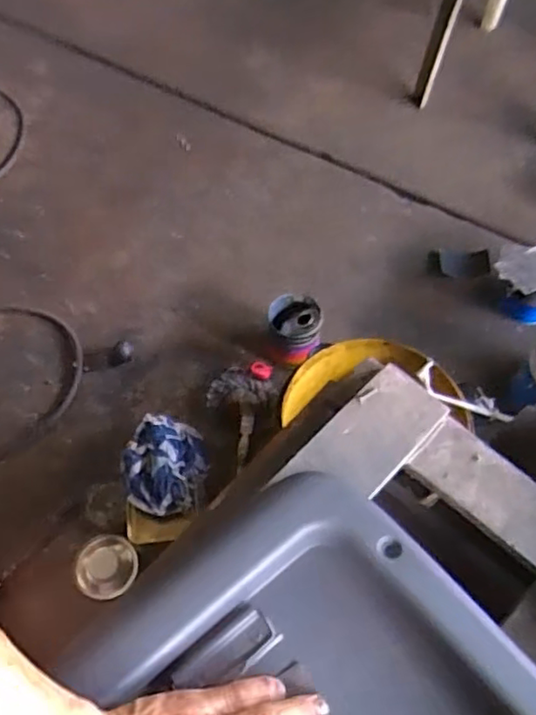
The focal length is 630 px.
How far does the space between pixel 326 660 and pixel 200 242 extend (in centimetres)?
107.7

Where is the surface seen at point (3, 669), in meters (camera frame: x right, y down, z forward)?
(-0.138, 0.162, 0.320)

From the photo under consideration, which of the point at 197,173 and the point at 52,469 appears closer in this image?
the point at 52,469

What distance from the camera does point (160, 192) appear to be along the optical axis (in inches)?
57.16

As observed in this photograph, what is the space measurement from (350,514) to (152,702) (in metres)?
0.17

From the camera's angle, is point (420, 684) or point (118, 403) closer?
point (420, 684)

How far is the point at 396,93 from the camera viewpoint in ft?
5.42

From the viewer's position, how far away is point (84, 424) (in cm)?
122.2

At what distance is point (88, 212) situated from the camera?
1437mm

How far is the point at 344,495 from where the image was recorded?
440mm

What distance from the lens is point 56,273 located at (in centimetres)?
138.2

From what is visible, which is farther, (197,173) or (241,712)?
(197,173)

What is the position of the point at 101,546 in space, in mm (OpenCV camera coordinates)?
(-262, 297, 976)

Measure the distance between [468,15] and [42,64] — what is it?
116.8cm

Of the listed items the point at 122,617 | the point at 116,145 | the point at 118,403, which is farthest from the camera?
the point at 116,145

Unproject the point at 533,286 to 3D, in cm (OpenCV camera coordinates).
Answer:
(50.9, -13.6, 121.4)

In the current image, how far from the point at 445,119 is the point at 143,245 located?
83.0 cm

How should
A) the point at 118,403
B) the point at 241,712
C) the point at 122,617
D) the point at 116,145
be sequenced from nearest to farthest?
the point at 241,712 < the point at 122,617 < the point at 118,403 < the point at 116,145

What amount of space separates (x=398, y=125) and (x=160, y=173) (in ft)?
1.99

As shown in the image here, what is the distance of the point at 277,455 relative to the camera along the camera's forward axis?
507 mm

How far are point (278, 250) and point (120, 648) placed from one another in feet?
3.44

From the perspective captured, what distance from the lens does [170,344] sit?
1275mm

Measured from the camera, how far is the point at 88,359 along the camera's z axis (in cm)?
128.4
